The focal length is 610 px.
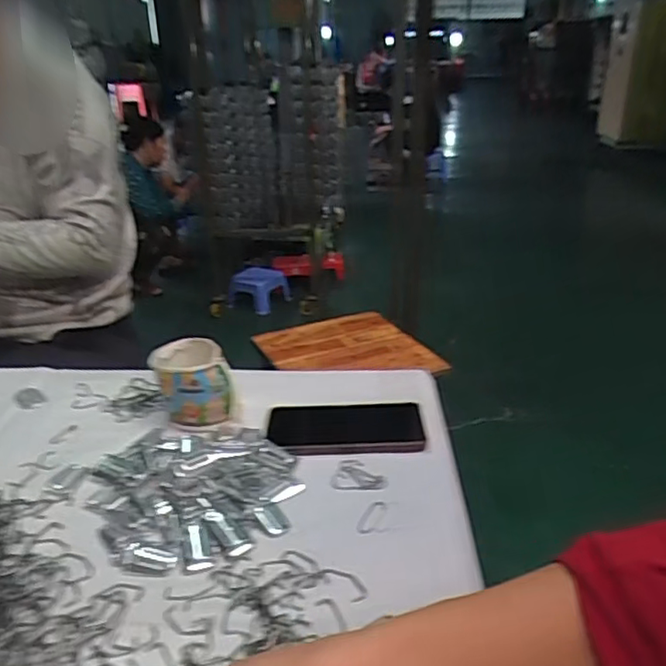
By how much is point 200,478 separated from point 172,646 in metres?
0.164

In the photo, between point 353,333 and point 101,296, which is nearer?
point 101,296

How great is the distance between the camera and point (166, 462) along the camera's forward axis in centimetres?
59.5

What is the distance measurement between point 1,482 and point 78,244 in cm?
40.0

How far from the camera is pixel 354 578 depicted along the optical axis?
1.553ft

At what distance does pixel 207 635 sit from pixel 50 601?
128mm

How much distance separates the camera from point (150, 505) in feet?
1.798

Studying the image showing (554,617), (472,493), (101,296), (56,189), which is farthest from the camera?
(472,493)

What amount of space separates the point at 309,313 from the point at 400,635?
265.9 centimetres

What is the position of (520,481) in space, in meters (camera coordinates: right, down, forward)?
(0.631, 0.498, 2.049)

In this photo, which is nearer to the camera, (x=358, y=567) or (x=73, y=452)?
(x=358, y=567)

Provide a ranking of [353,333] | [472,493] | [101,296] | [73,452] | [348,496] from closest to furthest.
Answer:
[348,496], [73,452], [101,296], [353,333], [472,493]

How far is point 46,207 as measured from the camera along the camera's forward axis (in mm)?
898

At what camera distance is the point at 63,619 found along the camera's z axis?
1.454 ft

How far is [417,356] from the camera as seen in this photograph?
1166 millimetres

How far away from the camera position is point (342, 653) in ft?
0.995

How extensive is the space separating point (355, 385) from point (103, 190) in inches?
19.41

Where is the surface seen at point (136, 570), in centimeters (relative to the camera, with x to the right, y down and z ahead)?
(-15.7, 18.9, 48.6)

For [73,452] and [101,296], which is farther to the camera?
[101,296]

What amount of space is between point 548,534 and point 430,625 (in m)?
1.938

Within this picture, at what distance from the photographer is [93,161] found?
0.888 meters

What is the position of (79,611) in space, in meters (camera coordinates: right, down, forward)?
(-0.187, 0.205, 0.450)

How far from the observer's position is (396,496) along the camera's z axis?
0.557 metres
